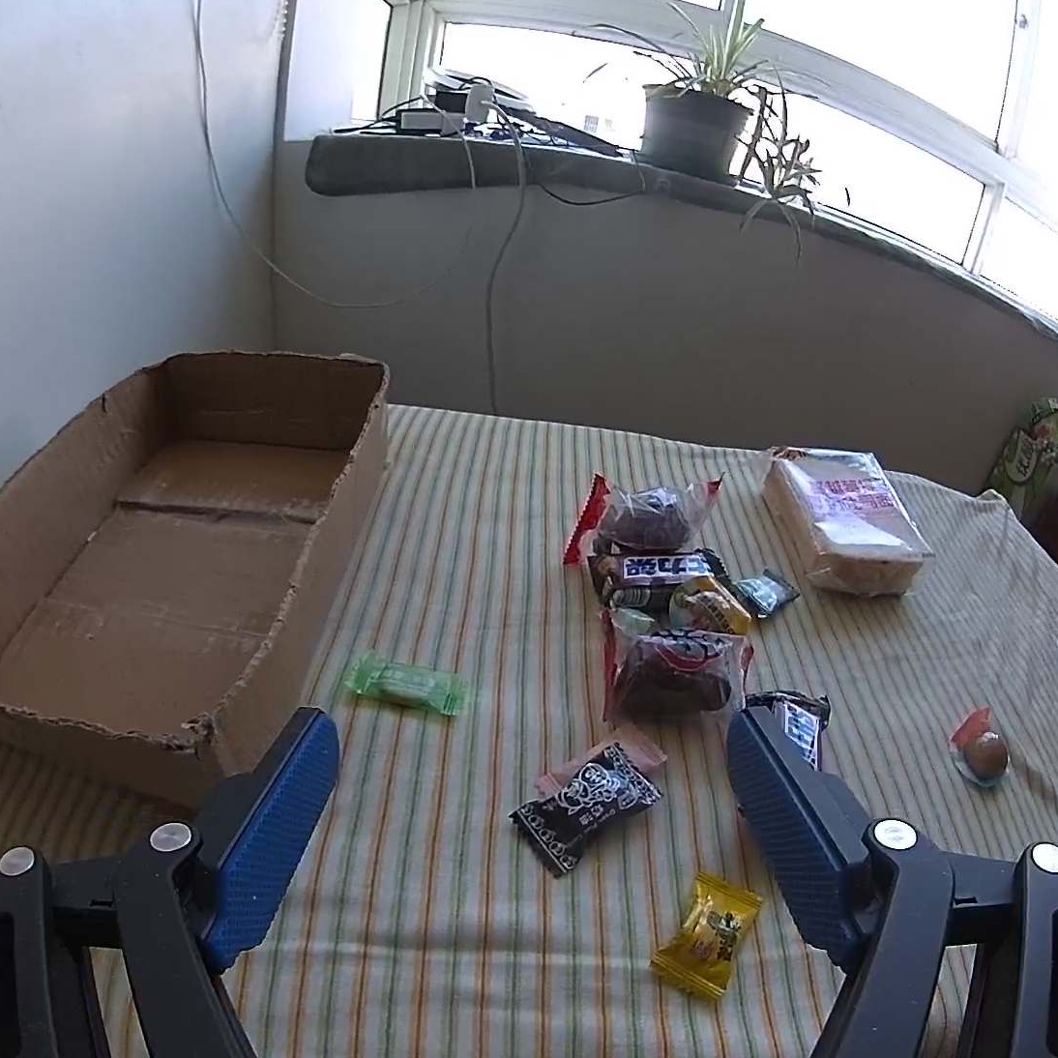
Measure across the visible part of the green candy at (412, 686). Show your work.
Actual span ≈ 4.9 cm
Edges: (347, 669), (464, 700)
Apparent span = √((464 - 347)² + (700 - 669)²) = 121 px
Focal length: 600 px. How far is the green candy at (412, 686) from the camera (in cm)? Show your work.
Depth = focal length × actual span / apparent span = 600 × 4.9 / 121 = 24.3 cm
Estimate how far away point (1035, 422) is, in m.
0.73
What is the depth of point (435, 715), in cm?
22.7
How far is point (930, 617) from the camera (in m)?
0.32
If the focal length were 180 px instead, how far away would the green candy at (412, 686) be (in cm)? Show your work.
Depth = focal length × actual span / apparent span = 180 × 4.9 / 121 = 7.3 cm
